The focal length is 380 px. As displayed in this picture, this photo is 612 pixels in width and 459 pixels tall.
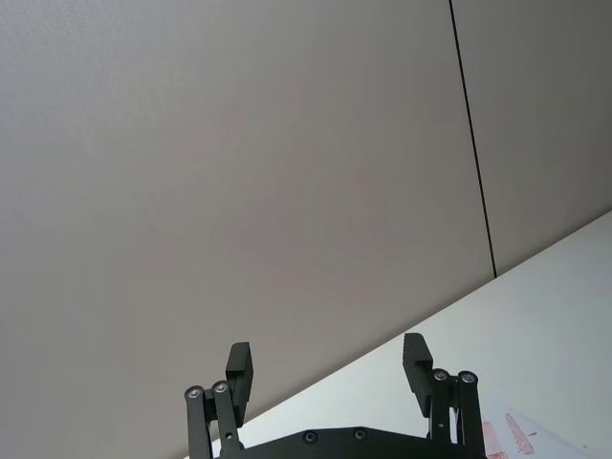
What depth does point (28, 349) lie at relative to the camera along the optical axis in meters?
0.328

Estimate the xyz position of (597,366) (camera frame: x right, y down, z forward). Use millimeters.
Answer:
(266, 123, 339)

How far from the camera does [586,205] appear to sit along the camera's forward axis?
676 millimetres

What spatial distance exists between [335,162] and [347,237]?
0.302 ft

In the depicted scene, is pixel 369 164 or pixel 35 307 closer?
pixel 35 307

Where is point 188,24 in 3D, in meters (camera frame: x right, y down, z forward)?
(-0.105, -0.188, 0.338)

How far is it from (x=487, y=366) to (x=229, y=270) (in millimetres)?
274

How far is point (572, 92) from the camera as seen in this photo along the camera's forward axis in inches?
23.63

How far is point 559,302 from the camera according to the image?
0.418 meters

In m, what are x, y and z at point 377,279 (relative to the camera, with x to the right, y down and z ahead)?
(0.094, 0.063, 0.489)

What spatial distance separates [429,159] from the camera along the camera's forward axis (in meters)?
0.492

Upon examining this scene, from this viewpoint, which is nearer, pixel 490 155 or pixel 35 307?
pixel 35 307

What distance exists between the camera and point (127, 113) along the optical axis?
0.330 metres

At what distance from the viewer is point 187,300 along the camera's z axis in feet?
1.259

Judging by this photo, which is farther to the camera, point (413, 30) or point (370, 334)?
point (370, 334)

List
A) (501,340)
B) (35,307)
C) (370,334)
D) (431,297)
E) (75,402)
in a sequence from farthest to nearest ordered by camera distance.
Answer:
(431,297)
(370,334)
(501,340)
(75,402)
(35,307)

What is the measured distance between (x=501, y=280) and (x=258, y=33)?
405 mm

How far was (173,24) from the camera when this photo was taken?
333 millimetres

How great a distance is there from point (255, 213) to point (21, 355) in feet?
0.805

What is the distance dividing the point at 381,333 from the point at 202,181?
12.16 inches

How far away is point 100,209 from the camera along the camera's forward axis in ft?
1.097

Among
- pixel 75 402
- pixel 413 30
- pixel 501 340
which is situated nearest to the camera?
pixel 75 402

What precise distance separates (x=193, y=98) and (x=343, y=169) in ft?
0.591
